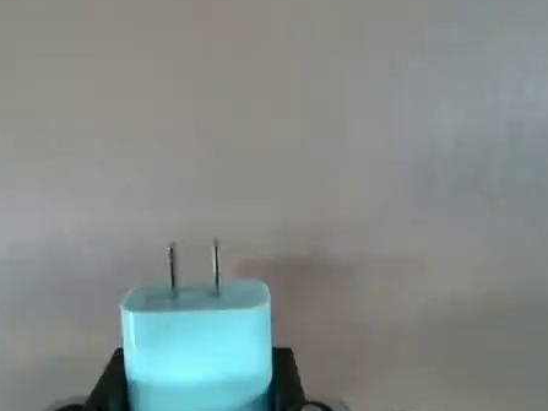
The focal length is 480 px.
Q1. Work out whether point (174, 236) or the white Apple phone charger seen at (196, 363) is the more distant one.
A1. Point (174, 236)

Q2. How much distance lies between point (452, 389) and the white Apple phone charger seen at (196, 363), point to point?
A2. About 11.4 cm

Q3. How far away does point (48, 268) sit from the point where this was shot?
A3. About 20.1 cm

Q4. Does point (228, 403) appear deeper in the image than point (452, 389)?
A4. No

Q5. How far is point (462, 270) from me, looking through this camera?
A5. About 19.0 cm

